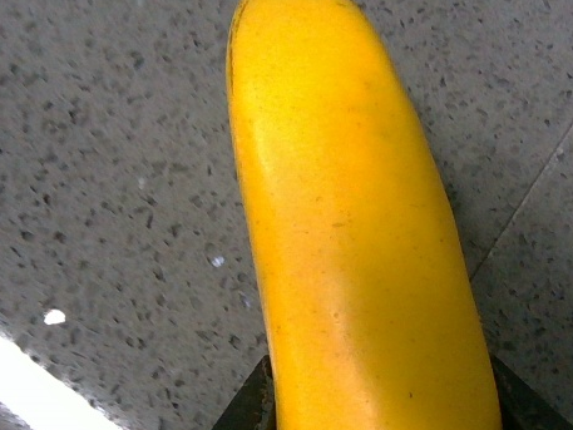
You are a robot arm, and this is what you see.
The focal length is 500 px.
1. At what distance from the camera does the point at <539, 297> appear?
4.5 in
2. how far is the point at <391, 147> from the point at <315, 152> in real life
0.5 in
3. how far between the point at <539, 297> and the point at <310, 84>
3.0 in
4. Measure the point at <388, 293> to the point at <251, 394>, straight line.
1.2 in
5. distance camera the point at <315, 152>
3.1 in
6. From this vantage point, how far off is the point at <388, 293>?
2.8 in
